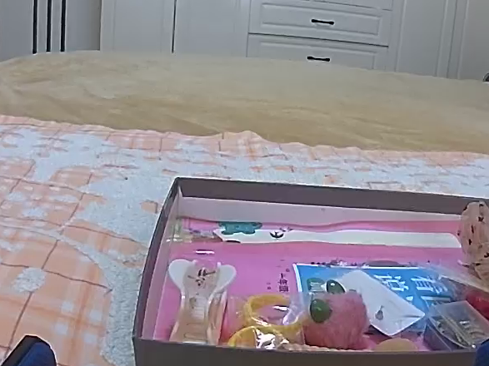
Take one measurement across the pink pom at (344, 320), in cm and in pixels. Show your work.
True span ≈ 3.8 cm
Edges: (303, 320), (367, 320)
Span in the image = 367 - 303 = 64 px
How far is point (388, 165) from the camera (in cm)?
63.3
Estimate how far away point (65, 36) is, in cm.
298.1
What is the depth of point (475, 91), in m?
1.61
